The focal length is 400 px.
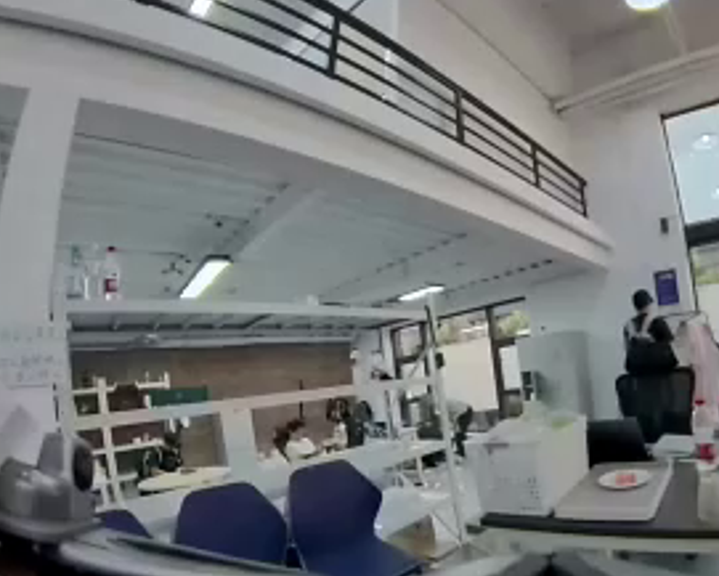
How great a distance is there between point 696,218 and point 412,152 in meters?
3.77

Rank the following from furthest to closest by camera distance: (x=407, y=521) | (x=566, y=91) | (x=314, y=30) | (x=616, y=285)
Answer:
(x=566, y=91) > (x=616, y=285) > (x=314, y=30) > (x=407, y=521)

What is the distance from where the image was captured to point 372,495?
176.2 cm

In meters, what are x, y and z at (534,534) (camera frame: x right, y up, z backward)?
(0.376, -0.602, -0.794)

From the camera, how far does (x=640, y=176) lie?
166.85 inches

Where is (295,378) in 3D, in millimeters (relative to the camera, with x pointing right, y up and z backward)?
(-1199, -1596, -7688)

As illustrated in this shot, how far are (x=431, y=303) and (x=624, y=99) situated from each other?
424.5cm

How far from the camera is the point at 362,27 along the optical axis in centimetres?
285.8

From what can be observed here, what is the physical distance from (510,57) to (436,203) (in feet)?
9.80

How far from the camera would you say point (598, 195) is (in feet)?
15.34

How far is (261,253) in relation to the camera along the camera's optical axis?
4303mm

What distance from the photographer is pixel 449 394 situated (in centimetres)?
668.2

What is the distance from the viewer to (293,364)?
7724mm

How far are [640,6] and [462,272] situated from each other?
156.06 inches

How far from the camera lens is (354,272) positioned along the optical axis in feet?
17.24

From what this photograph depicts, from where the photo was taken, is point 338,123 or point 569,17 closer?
point 338,123

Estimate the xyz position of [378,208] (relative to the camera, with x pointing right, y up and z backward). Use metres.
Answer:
(0.135, 0.657, -3.481)

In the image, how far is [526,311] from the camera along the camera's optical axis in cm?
536.8

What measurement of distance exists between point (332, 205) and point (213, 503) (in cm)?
239.5

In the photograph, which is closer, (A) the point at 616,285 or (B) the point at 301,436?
(A) the point at 616,285

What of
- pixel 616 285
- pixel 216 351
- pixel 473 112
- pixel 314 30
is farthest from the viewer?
pixel 216 351

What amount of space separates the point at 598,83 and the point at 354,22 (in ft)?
12.61

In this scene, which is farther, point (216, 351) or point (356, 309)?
point (216, 351)
